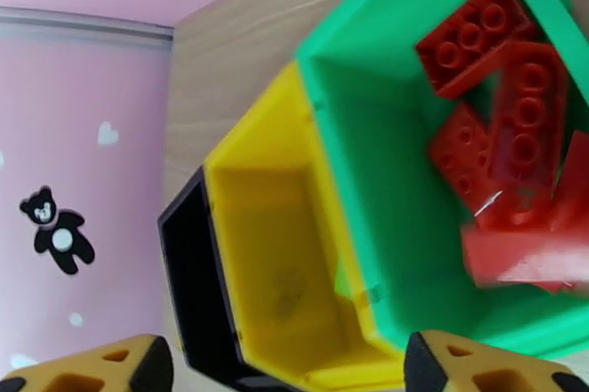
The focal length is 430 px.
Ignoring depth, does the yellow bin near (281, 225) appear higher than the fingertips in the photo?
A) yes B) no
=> A
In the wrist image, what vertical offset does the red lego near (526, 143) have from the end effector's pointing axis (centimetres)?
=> Up by 1.9 centimetres.
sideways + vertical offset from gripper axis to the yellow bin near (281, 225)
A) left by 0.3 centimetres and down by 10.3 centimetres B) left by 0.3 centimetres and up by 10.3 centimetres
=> A
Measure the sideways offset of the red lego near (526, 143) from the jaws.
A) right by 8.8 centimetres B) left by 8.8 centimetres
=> A
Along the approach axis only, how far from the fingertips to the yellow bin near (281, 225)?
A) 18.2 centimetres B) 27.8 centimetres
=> A
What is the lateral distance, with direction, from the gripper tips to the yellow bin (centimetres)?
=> Left by 0.3 centimetres.
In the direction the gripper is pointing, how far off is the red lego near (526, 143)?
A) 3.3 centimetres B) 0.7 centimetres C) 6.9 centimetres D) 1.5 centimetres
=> C
